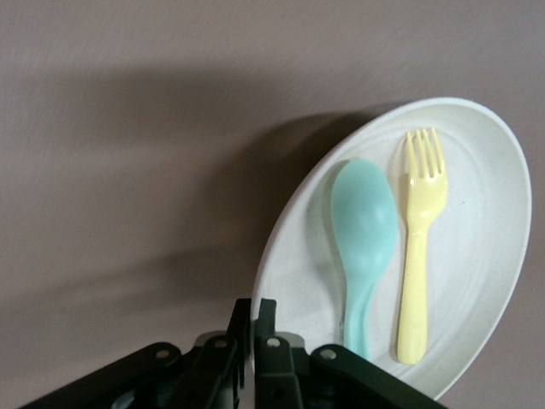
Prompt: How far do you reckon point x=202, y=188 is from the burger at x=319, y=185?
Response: Can't see any burger

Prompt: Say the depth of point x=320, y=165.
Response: 15.4 centimetres

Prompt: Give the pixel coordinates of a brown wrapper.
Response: Not found

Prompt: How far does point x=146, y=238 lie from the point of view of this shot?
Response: 16.9 centimetres

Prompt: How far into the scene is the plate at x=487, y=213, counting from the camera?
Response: 22.3 centimetres

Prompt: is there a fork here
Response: Yes

